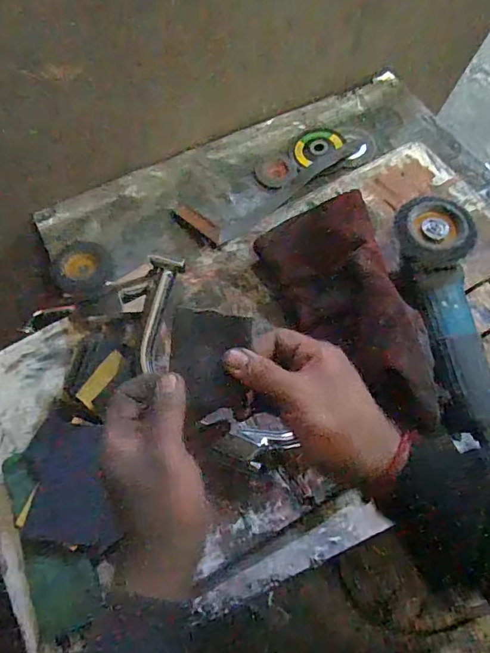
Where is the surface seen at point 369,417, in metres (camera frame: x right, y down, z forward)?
(0.081, 0.059, 0.297)

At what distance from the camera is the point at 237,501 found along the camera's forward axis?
18.90 inches

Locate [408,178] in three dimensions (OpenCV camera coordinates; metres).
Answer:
(0.240, -0.217, 0.669)

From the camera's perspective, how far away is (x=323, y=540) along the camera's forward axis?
1.536 ft

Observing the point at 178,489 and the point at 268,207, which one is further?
the point at 268,207

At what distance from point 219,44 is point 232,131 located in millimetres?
123

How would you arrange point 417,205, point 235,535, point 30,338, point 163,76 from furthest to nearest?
point 163,76 → point 30,338 → point 417,205 → point 235,535

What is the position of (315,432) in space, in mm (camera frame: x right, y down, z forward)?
(45, 68, 292)

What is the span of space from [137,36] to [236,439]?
0.545 meters

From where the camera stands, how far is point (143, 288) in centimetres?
54.0

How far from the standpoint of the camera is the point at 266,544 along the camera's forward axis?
47.1cm

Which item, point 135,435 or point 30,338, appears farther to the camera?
point 30,338

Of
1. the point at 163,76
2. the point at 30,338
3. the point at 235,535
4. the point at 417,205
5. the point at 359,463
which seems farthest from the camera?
the point at 163,76

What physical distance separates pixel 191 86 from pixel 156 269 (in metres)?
0.314

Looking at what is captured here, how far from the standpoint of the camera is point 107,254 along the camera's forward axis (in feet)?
2.169

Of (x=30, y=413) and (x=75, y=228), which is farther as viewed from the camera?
(x=75, y=228)

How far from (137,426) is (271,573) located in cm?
25.8

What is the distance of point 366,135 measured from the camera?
0.742m

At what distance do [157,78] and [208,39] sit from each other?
3.73 inches

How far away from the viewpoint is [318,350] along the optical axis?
32.9 centimetres

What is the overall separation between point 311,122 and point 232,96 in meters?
0.136

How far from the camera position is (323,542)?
0.467m

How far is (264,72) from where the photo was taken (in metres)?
0.733
